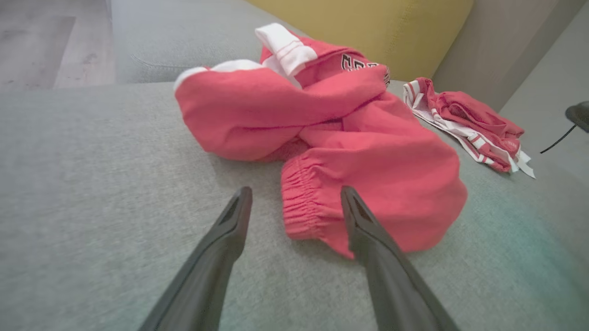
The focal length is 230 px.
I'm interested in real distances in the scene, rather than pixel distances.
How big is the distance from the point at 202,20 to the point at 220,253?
636 mm

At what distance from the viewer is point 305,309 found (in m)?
0.108

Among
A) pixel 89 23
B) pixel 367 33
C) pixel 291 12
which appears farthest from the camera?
pixel 89 23

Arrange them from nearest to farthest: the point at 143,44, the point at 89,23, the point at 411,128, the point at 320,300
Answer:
the point at 320,300 < the point at 411,128 < the point at 143,44 < the point at 89,23

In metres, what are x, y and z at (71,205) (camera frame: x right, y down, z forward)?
(-0.121, 0.016, 0.117)

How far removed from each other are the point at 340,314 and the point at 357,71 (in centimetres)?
14.5

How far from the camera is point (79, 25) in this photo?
51.49 inches

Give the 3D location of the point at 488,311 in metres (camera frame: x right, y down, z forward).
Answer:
(0.120, 0.084, 0.132)

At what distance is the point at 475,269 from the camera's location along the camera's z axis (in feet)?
0.493

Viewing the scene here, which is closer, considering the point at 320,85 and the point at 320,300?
the point at 320,300

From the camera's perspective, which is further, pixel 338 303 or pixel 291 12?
pixel 291 12

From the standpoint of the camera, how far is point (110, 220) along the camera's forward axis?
0.379ft

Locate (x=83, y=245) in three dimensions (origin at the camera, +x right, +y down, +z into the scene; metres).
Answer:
(-0.101, 0.034, 0.104)

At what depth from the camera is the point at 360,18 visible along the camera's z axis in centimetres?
62.7

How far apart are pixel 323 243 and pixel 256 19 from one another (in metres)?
0.729

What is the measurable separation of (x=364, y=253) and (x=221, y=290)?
5.0cm

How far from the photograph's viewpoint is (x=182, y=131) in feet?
0.593

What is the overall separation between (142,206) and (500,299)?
0.230 m

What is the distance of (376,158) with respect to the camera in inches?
4.90

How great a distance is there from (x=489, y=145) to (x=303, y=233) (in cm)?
27.9

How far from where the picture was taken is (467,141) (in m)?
0.279

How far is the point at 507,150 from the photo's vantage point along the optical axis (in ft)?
0.861

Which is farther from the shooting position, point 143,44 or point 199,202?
point 143,44
